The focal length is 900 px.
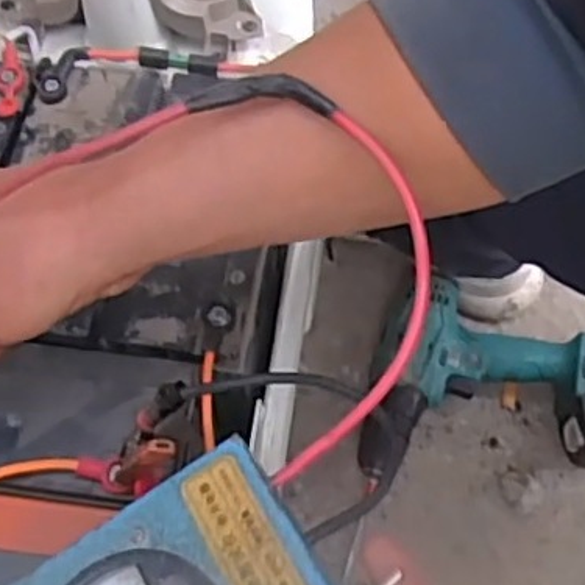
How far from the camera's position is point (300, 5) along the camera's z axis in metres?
0.76

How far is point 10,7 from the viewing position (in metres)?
0.57

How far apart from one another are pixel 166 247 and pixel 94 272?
0.099 ft

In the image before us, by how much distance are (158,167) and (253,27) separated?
0.25 m

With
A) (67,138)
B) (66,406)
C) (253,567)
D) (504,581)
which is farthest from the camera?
(504,581)

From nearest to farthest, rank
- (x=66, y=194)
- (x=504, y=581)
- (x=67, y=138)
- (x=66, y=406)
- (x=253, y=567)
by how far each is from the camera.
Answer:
(x=253, y=567), (x=66, y=194), (x=66, y=406), (x=67, y=138), (x=504, y=581)

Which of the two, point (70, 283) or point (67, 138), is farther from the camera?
point (67, 138)

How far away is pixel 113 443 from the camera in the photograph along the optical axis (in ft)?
1.38

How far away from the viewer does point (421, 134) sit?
1.037 feet

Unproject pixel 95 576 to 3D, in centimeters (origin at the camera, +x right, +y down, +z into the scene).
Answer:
(-6.4, 9.2, 29.4)

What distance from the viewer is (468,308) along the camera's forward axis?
786 mm

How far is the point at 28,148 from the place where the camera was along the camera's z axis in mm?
501

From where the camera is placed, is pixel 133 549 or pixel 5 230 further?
pixel 5 230

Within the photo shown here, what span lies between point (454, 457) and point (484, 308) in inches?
5.36

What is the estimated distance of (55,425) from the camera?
0.42m

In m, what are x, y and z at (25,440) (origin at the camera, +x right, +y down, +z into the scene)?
(-0.125, 0.069, 0.421)

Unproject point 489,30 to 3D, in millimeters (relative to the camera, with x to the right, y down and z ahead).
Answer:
(65, -87, 296)

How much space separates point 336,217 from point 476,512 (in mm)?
426

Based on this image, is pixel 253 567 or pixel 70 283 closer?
pixel 253 567

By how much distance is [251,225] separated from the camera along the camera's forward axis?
1.132ft

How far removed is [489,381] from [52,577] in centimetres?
50.2

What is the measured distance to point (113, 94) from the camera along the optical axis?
20.22 inches

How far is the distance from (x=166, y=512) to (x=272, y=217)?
0.12m
